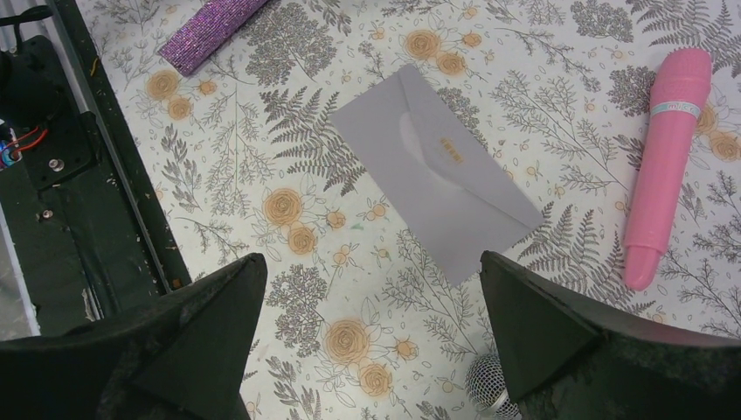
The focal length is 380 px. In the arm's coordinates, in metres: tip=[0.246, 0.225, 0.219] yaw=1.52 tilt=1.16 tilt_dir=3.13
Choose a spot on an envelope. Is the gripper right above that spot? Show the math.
Envelope: pixel (467, 212)
Spot straight below the gripper: (392, 297)
Offset right in the image ~ 0.073 m
Offset up in the image ~ 0.081 m
Image right, in the arm's axes = (cos(yaw), sin(yaw)) = (cos(1.52), sin(1.52)) = (0.051, 0.999)
Image up, in the arm's axes = (-sin(yaw), cos(yaw)) = (-0.999, 0.051)
Move = offset right * image right + offset up * image up = 0.073 * (0.051, 0.999) + 0.081 * (-0.999, 0.051) = (-0.077, 0.077) m
Goal = tip + move = (0.246, 0.225) + (-0.077, 0.077) = (0.169, 0.302) m
Distance to move = sqrt((-0.077)**2 + 0.077**2) = 0.109 m
Lined up (within 0.02 m)? 0.109 >= 0.02, so no
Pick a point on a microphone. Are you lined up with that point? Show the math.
Microphone: pixel (680, 91)
Spot straight below the gripper: (392, 297)
Offset right in the image ~ 0.267 m
Offset up in the image ~ 0.180 m
Image right, in the arm's axes = (cos(yaw), sin(yaw)) = (cos(1.52), sin(1.52)) = (0.051, 0.999)
Image up, in the arm's axes = (-sin(yaw), cos(yaw)) = (-0.999, 0.051)
Move = offset right * image right + offset up * image up = 0.267 * (0.051, 0.999) + 0.180 * (-0.999, 0.051) = (-0.166, 0.276) m
Goal = tip + move = (0.246, 0.225) + (-0.166, 0.276) = (0.080, 0.501) m
Distance to move = sqrt((-0.166)**2 + 0.276**2) = 0.322 m
Lined up (within 0.02 m)? 0.322 >= 0.02, so no
